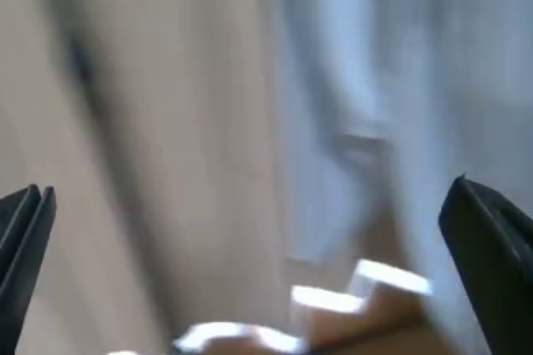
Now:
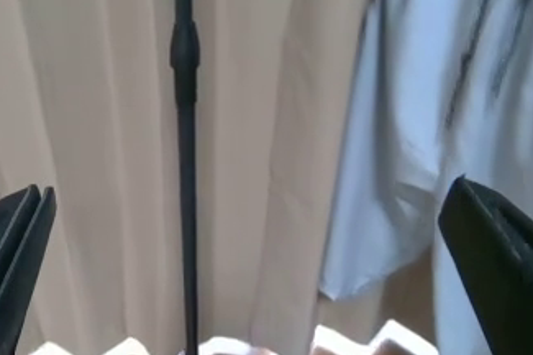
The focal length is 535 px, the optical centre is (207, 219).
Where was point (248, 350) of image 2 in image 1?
[238, 329]
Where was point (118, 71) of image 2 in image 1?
[14, 94]
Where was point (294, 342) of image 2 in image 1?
[278, 311]
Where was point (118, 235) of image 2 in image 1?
[70, 259]
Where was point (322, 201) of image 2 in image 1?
[271, 171]
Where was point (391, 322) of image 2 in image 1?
[364, 262]
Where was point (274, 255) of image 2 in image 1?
[237, 234]
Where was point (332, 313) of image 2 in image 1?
[306, 271]
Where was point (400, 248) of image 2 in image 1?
[360, 195]
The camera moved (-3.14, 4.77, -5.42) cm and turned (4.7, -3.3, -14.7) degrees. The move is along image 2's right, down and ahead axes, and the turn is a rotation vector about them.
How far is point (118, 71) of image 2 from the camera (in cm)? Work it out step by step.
Match in image 1: (14, 94)
Lens distortion: small
With the camera's turn undone = (14, 94) rotated by (-4.7, 3.3, 14.7) degrees = (82, 102)
Shift in x = 82 - 118 = -36 px
Pixels from centre = 82 - 207 = -125 px
Depth = (focal length * move right - pixels from centre * move ahead) / shift = (535 * (-3.14) - (-125) * (-5.42)) / (-36) = (-1679.9 - 677.5) / (-36) = -2357.4 / (-36) = 65.5 cm
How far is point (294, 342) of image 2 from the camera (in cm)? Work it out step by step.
Match in image 1: (278, 311)
Lens distortion: small
With the camera's turn undone = (278, 311) rotated by (-4.7, 3.3, 14.7) degrees = (279, 377)
Shift in y = 377 - 342 = 35 px
Pixels from centre = 377 - 219 = 158 px
Depth = (focal length * move down - pixels from centre * move ahead) / shift = (535 * 4.77 - 158 * (-5.42)) / 35 = (2551.95 - (-856.36)) / 35 = 3408.31 / 35 = 97.4 cm
